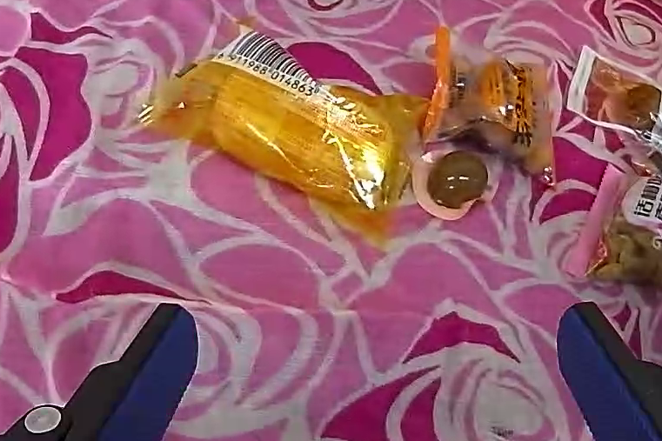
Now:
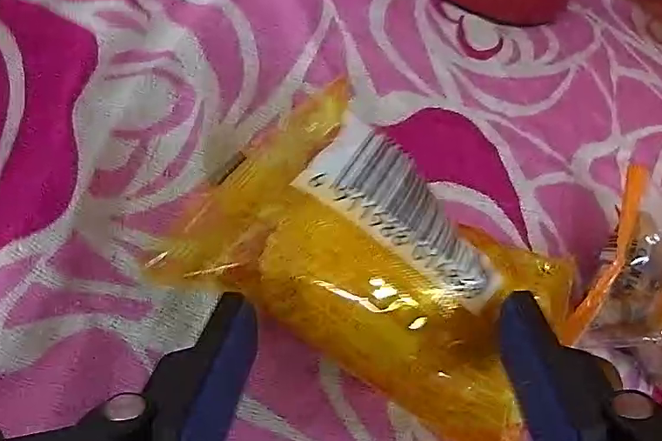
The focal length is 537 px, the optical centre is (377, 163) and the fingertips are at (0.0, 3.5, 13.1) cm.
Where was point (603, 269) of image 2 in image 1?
[436, 92]
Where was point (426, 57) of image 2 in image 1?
[288, 17]
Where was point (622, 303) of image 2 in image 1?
[459, 110]
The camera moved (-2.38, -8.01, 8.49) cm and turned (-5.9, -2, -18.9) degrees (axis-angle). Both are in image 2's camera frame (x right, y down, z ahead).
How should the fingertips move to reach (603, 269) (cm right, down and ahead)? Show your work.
Match in image 1: (436, 92)
Lens distortion: large, but it has little effect on this depth
Corrected for the turn = (436, 92) rotated by (5.9, 2, 18.9) degrees = (485, 62)
Disparity in y = 62 - 269 = -207 px
Pixels from centre = 62 - 163 = -101 px
Depth = (focal length · move down - pixels from centre · move ahead) / disparity = (537 · (-8.01) - (-101) · 8.49) / (-207) = (-4301.37 - (-857.49)) / (-207) = -3443.88 / (-207) = 16.6 cm
Right of the camera ≈ 7.5 cm
Down from the camera ≈ 3.5 cm
Offset = (right, down, depth) - fingertips = (7.5, 3.5, 16.6) - (0.0, 3.5, 13.1) = (7.5, 0.0, 3.5) cm
Between the fingers? no
